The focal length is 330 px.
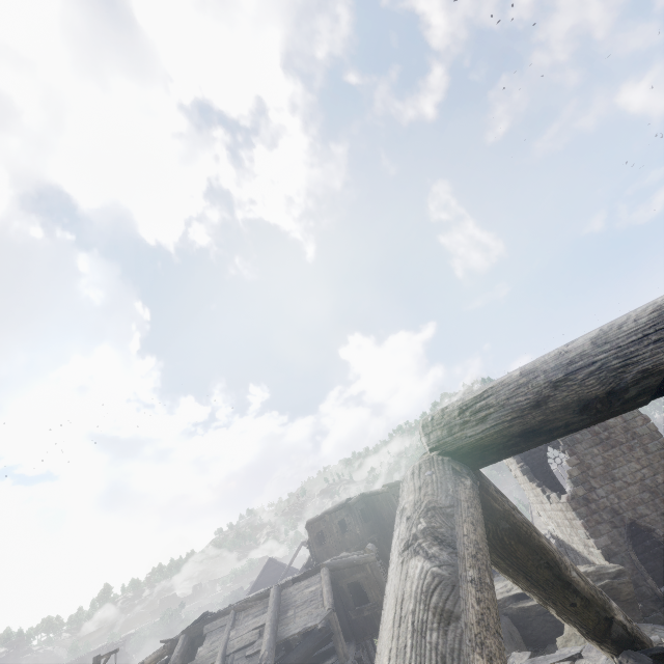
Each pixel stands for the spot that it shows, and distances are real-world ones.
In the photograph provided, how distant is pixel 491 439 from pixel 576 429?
0.44 metres

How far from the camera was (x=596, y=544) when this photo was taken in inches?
608

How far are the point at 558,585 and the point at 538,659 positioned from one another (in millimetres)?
5556

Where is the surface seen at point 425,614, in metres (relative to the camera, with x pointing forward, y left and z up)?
(1.21, -0.34, -1.03)

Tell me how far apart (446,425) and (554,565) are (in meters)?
1.58

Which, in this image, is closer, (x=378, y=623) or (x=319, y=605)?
(x=319, y=605)

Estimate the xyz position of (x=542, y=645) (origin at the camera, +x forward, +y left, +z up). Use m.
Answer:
(13.86, -8.77, -13.10)

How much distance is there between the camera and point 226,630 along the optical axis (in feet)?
47.0

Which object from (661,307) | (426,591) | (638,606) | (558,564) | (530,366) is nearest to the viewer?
(426,591)

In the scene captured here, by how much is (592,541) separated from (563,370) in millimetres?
20022

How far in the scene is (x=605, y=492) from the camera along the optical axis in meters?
16.3

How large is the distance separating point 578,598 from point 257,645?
49.5 ft

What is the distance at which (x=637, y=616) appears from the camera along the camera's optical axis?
13109 millimetres

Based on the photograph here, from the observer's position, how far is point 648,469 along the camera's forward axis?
16281mm

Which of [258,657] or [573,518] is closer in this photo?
[258,657]

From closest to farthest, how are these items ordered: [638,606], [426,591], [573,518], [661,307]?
[426,591] < [661,307] < [638,606] < [573,518]

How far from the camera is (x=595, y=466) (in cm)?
1684

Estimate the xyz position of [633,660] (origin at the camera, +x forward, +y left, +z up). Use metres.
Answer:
(2.85, -2.59, -2.82)

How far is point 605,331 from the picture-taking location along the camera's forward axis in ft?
5.77

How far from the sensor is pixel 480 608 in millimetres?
1248

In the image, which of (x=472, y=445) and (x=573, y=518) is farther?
(x=573, y=518)

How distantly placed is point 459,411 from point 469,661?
1251mm

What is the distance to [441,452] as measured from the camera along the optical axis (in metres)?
2.10
